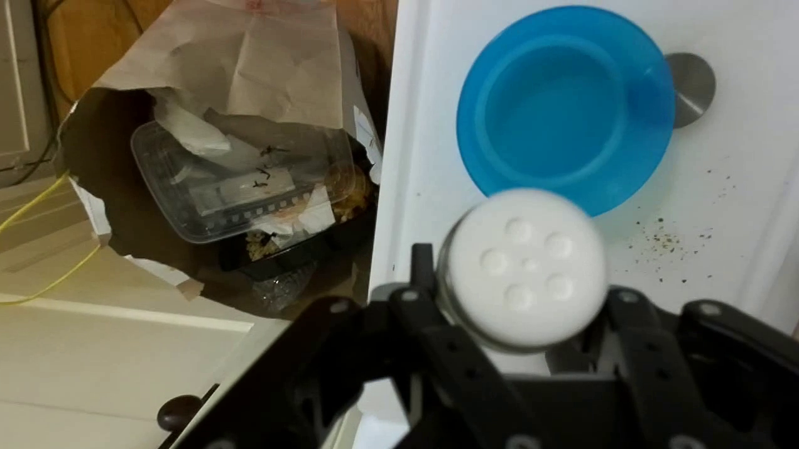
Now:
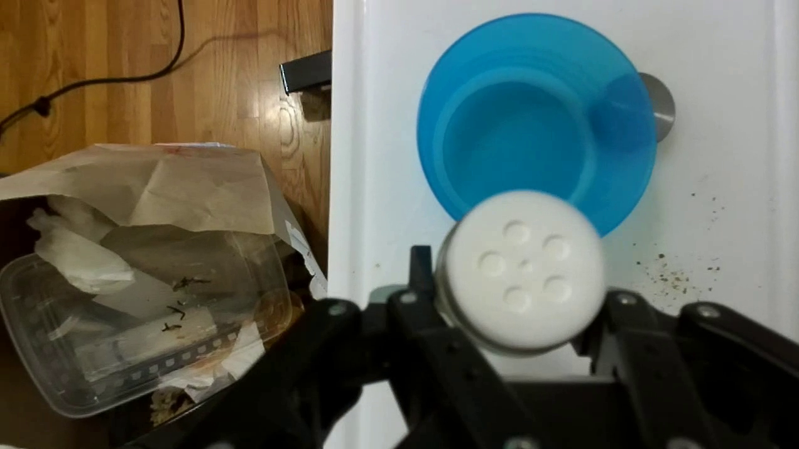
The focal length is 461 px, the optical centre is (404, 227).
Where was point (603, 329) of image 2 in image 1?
on the gripper
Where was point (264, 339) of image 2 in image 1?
[332, 201]
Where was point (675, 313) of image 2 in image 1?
[658, 265]
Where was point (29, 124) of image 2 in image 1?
out of view
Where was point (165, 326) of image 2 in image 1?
[255, 183]
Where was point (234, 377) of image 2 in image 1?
[308, 233]
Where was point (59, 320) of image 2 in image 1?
[176, 168]
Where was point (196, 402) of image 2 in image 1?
[280, 247]
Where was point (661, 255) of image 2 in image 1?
[661, 219]
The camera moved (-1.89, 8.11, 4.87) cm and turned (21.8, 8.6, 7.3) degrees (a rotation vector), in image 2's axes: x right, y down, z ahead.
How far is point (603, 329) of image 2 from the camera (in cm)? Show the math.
Same point in image 1: it moves with the camera, so can't triangulate
Depth by eye ≈ 11.8 cm
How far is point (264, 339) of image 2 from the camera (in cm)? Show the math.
Same point in image 1: (332, 201)
Lens distortion: small
Without the rotation = (332, 201) rotated by (-21.8, -8.6, -7.3) degrees = (261, 400)
Parallax in y = 400 - 339 = 61 px
Pixels from centre = 400 - 227 = 173 px
Depth = (focal length × move down - pixels from centre × move ahead) / parallax = (461 × 8.11 - 173 × 4.87) / 61 = (3738.71 - 842.51) / 61 = 2896.2 / 61 = 47.5 cm
